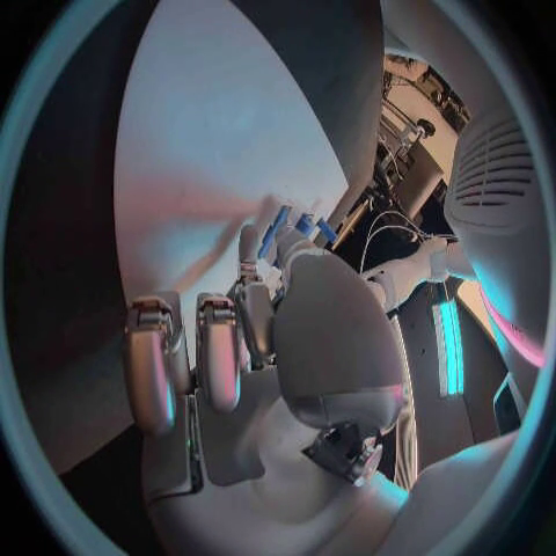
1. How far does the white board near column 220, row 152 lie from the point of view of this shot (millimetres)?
I'd estimate 66 mm.
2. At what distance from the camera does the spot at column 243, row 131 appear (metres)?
Estimated at 0.067 m.
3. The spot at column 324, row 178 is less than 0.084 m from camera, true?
No
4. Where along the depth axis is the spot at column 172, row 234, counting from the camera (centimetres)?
I'd estimate 7.5 cm.
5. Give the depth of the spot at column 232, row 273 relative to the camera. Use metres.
It's 0.161 m away.
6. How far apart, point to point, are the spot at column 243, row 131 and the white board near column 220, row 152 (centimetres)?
approx 1.5 cm
